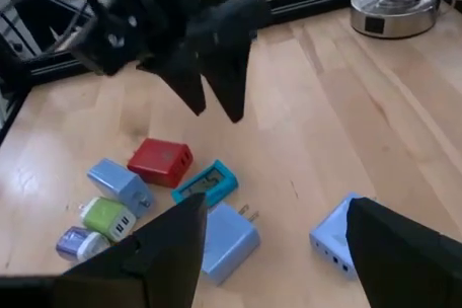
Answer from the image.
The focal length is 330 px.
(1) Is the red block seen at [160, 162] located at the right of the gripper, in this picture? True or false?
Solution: false
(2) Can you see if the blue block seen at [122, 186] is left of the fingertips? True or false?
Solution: true
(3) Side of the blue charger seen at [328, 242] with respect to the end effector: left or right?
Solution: right
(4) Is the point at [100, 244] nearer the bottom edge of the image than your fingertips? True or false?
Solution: true
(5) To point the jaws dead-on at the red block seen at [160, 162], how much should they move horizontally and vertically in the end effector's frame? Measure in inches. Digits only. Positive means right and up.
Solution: (-4.1, -3.2)
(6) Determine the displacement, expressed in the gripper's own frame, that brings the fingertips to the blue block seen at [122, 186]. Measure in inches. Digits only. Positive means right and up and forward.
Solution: (-5.2, -3.4, 7.3)
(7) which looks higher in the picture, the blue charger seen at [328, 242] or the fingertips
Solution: the fingertips
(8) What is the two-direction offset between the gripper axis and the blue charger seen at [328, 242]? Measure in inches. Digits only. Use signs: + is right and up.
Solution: (2.1, -4.1)
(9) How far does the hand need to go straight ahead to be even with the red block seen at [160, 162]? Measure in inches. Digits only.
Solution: 9.1
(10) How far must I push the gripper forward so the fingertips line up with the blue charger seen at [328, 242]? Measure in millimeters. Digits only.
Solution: 122
